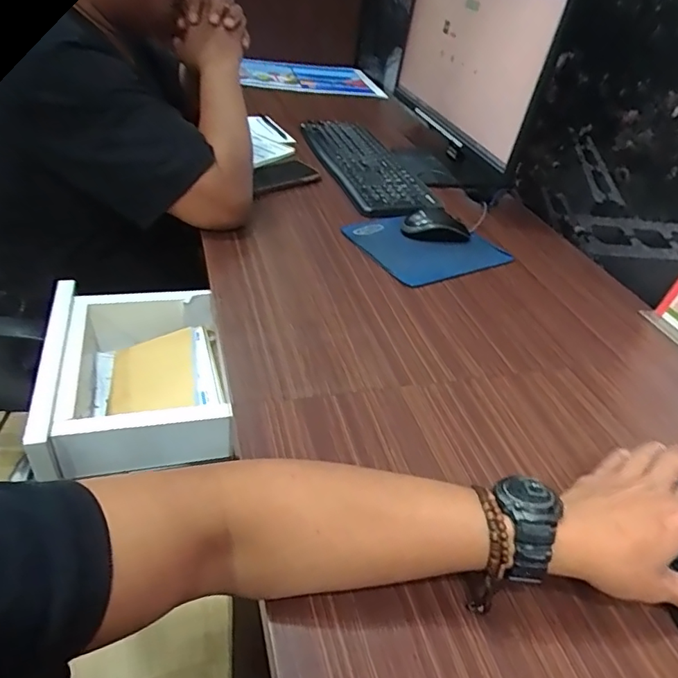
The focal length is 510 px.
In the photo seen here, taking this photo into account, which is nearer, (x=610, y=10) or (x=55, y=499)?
(x=55, y=499)

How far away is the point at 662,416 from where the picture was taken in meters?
0.585

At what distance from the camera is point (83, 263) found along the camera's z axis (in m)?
0.899

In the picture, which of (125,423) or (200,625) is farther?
(200,625)

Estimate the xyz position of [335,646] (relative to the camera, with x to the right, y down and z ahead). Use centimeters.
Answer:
(-0.2, 19.6, 32.5)

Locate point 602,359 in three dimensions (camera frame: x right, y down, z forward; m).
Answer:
(0.332, 0.026, 0.642)

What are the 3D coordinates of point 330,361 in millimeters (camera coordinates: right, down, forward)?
(-9, 24, 535)

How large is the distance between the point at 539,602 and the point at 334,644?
15.4 centimetres

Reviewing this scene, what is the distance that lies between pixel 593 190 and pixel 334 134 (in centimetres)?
54.7

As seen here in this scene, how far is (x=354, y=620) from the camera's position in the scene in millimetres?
341

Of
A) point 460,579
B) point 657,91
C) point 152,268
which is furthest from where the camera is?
point 152,268

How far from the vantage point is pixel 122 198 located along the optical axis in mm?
732

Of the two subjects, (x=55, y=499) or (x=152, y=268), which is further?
(x=152, y=268)

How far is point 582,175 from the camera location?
874 millimetres

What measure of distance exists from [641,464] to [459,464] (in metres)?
0.153

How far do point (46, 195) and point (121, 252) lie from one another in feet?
0.446

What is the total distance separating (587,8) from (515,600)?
0.907m

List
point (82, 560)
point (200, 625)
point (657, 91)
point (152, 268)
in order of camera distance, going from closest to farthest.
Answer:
point (82, 560)
point (657, 91)
point (152, 268)
point (200, 625)

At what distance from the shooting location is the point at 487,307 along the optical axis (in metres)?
0.673

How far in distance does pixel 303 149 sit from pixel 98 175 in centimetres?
43.4

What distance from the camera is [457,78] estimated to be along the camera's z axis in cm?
100.1

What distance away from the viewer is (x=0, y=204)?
83.0 cm

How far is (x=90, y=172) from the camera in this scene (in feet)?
2.354
